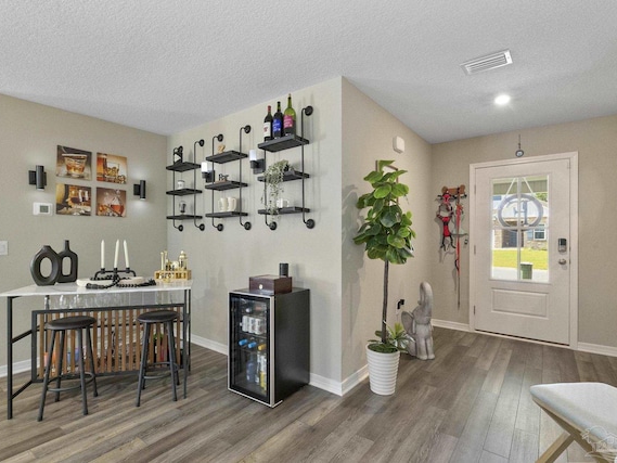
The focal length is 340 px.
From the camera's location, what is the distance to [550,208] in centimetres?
401

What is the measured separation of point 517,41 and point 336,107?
1.27 metres

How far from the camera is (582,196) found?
3.84 meters

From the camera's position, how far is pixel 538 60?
8.27 feet

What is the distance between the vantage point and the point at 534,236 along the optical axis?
411 centimetres

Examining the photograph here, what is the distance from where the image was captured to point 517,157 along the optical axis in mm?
4188

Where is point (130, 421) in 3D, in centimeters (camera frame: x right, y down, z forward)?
(-123, 131, 229)

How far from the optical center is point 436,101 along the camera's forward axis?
130 inches

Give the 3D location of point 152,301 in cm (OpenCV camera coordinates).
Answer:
(-164, 74, 350)

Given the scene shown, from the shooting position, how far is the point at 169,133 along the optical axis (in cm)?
431

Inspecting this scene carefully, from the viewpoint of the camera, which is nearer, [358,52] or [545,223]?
[358,52]

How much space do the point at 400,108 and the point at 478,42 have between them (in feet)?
4.04

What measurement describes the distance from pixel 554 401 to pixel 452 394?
128 cm

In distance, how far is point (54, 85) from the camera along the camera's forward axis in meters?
2.85

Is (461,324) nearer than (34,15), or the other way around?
(34,15)

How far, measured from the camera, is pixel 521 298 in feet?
13.7

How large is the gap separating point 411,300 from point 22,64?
4.36 m

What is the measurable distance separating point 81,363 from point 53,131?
2.40 meters

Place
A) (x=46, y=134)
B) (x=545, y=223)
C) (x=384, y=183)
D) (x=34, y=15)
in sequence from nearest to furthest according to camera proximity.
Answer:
(x=34, y=15) < (x=384, y=183) < (x=46, y=134) < (x=545, y=223)

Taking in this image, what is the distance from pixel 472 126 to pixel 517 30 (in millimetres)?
1961

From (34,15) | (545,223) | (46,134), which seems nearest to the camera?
(34,15)

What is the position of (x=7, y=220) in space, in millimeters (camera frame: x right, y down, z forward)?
(-2807, -101, 3056)

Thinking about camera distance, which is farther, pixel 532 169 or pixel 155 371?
pixel 532 169
